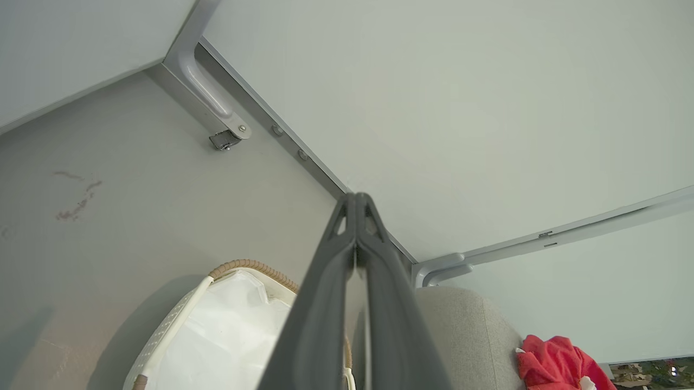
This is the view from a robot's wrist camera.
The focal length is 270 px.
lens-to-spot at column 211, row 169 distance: 57 cm
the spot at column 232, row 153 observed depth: 63 cm
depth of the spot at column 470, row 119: 59 cm
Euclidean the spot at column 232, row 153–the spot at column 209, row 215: 17 cm
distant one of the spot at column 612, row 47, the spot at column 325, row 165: The spot at column 325, row 165
